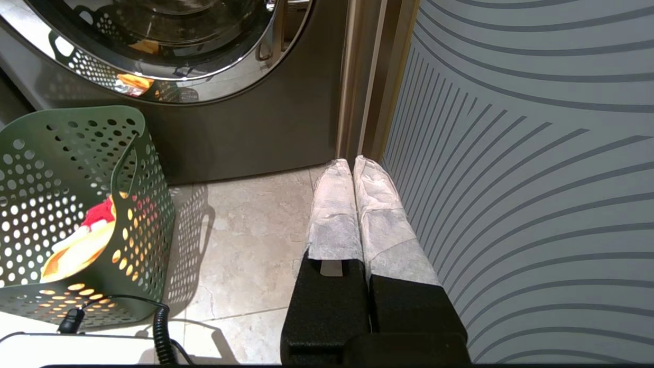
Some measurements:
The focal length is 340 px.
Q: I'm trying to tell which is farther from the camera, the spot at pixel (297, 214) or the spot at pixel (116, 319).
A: I think the spot at pixel (297, 214).
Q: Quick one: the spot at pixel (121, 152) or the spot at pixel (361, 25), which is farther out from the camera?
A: My answer is the spot at pixel (121, 152).
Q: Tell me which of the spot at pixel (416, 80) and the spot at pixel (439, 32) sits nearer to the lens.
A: The spot at pixel (439, 32).
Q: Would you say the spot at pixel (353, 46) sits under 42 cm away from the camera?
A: yes
